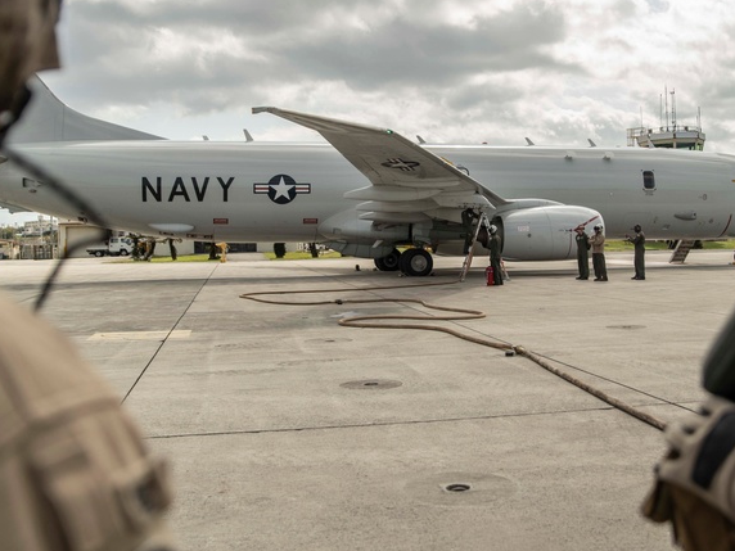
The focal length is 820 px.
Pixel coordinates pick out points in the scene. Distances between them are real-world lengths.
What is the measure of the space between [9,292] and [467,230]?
9.13m

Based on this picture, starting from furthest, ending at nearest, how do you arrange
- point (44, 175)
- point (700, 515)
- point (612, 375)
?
point (612, 375), point (700, 515), point (44, 175)

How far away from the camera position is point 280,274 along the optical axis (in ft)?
72.8

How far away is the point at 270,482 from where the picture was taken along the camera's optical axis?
4052 millimetres

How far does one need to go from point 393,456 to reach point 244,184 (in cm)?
1430

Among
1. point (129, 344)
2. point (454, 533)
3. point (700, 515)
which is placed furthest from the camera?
point (129, 344)

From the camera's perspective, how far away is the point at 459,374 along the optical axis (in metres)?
6.50

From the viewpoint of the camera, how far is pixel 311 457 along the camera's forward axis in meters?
4.41

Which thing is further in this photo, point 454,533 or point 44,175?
point 454,533

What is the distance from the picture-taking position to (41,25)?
1.03 m

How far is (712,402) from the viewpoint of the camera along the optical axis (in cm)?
143

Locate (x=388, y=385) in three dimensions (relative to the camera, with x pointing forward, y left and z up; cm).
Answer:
(616, -16, -82)

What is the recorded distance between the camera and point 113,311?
41.0 feet

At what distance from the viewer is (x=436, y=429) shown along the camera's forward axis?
483 centimetres

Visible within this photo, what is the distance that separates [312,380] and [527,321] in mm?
4126

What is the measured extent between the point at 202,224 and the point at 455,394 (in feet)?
43.8

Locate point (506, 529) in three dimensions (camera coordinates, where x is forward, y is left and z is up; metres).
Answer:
(3.33, -0.56, -1.02)

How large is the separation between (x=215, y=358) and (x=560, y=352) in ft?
10.4

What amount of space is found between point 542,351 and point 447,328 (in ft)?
5.50

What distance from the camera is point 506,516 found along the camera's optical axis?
136 inches

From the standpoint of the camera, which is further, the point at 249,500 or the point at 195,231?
the point at 195,231

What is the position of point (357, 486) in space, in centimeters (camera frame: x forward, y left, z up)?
(392, 4, -98)

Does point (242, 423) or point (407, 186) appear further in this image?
point (407, 186)
